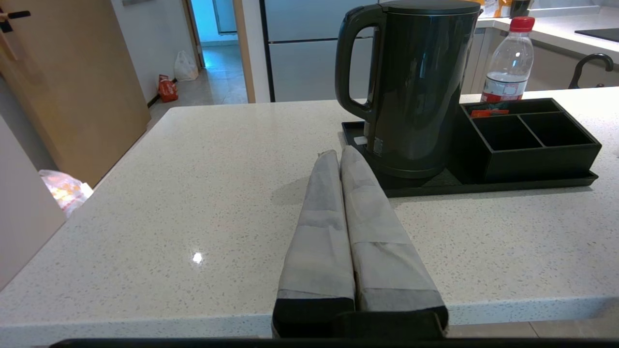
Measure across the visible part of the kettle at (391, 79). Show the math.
True span ≈ 18.4 cm
Endpoints: (335, 67), (459, 95)
Apparent span = sqrt((459 - 335)^2 + (95 - 67)^2) = 127 px
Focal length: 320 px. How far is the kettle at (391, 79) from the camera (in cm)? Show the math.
Depth = focal length * true span / apparent span = 320 * 18.4 / 127 = 46.4 cm
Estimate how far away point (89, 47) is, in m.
2.173
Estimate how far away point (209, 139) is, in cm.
65.6
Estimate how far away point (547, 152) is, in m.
0.454
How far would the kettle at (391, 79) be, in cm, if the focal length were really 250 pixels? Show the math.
Depth = focal length * true span / apparent span = 250 * 18.4 / 127 = 36.2 cm
